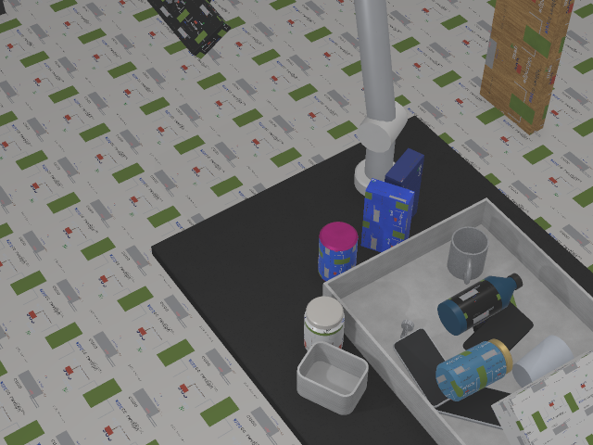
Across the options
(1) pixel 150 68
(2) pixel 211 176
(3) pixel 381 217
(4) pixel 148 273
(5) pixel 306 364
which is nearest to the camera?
(5) pixel 306 364

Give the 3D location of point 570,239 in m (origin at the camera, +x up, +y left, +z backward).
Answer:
(-0.048, -0.772, -2.975)

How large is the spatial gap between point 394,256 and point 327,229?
14.5cm

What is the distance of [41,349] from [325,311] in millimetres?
1093

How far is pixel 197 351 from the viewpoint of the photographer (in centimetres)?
271.4

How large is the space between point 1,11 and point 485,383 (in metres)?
2.453

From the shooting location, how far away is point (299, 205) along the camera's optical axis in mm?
2212

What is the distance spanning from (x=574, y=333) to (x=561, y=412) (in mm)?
289

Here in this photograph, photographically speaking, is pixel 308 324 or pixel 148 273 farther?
pixel 148 273

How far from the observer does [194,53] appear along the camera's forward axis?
213.7 centimetres

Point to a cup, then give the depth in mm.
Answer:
[541,361], 1870 mm

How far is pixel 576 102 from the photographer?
3357 mm

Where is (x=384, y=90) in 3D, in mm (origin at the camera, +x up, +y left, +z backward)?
(255, -169, -2034)

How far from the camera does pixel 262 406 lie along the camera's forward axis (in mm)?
2608

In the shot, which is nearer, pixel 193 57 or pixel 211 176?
pixel 211 176

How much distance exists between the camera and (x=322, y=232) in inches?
79.41

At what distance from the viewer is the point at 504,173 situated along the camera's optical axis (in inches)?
123.82

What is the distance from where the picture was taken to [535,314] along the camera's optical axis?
6.638 feet

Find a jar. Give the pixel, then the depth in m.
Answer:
(323, 322), 1.885 m
